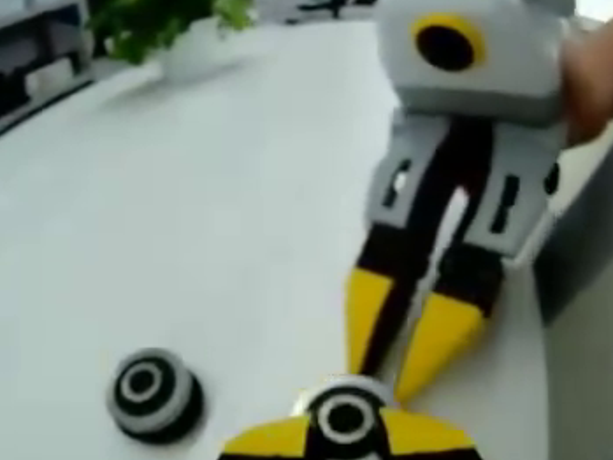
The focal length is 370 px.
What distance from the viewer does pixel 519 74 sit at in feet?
0.366

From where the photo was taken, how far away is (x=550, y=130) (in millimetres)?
128

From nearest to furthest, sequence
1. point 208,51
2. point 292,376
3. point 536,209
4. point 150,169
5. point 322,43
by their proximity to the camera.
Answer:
point 536,209
point 292,376
point 150,169
point 208,51
point 322,43

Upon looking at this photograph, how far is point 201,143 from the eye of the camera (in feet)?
1.327

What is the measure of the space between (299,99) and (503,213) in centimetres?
41.6

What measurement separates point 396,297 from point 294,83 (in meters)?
0.512

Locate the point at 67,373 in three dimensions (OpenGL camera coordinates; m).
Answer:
(-0.135, -0.078, -0.166)

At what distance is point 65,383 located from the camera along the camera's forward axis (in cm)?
16.1

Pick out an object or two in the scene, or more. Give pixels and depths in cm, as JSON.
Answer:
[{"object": "wheel", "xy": [346, 425], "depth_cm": 12.0}]

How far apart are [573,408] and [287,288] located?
0.548 ft

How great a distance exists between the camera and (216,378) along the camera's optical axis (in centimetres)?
16.1

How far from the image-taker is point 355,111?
432 mm

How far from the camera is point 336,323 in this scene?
18.0 centimetres

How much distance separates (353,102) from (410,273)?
1.180 ft

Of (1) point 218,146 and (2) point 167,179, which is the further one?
(1) point 218,146

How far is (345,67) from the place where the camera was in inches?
25.66

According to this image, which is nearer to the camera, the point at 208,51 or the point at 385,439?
the point at 385,439

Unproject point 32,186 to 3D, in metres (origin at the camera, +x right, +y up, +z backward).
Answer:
(-0.367, 0.060, -0.398)
